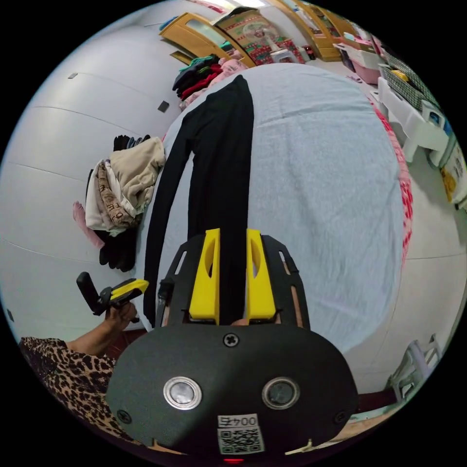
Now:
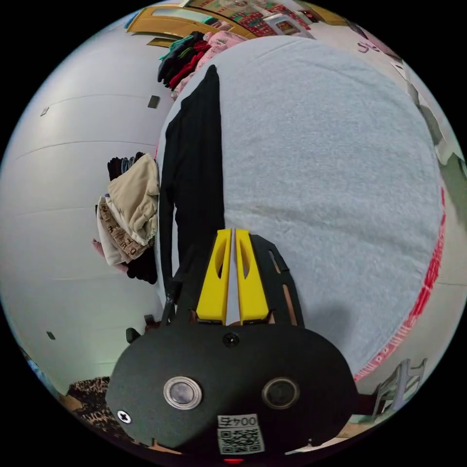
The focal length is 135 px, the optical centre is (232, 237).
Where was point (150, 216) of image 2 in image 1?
[147, 186]
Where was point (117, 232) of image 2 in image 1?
[108, 193]
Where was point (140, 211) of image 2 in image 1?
[138, 179]
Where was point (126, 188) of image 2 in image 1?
[130, 157]
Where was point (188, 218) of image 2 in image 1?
[211, 150]
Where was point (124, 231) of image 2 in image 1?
[115, 196]
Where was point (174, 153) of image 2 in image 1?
[194, 124]
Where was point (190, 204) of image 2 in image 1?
[215, 139]
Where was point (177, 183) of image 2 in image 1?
[198, 136]
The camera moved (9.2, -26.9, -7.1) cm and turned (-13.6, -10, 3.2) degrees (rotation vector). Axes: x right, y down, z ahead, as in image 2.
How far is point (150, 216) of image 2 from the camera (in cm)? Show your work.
Match in image 1: (147, 186)
Lens distortion: too large to triangulate
Depth by eye ~ 65.4 cm
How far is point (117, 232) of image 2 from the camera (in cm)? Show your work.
Match in image 1: (108, 193)
Lens distortion: too large to triangulate
Depth by eye ~ 57.3 cm
